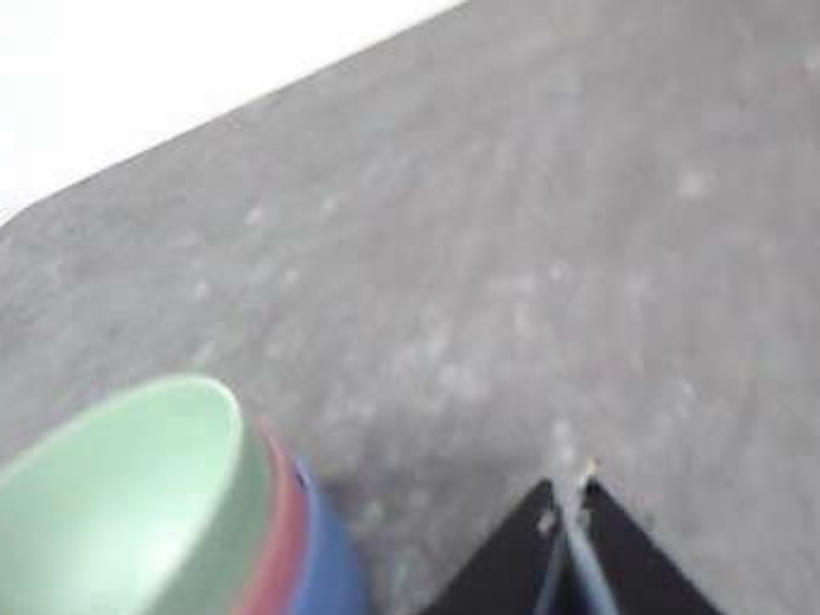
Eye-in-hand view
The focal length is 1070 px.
How far must the end effector move forward until its tips are level with the green bowl at 51,570?
[A] 395 mm [B] 231 mm [C] 676 mm

B

Does the red bowl at 256,597 lie closer than 400 mm to the tips of the claw?
[A] No [B] Yes

B

What's the left-right and up-down distance between where the gripper is pointing and the green bowl at 51,570?
[A] right: 196 mm, then down: 173 mm [B] right: 196 mm, then up: 173 mm [C] left: 196 mm, then up: 173 mm [D] left: 196 mm, then down: 173 mm

D

